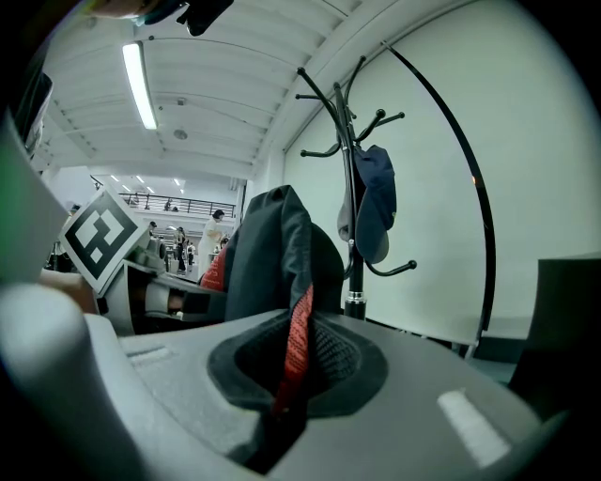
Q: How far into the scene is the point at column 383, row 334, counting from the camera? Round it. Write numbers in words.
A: six centimetres
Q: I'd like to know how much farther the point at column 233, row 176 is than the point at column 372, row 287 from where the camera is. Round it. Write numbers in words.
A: two hundred two centimetres
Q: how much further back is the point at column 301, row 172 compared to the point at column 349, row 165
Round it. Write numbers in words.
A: one hundred eleven centimetres
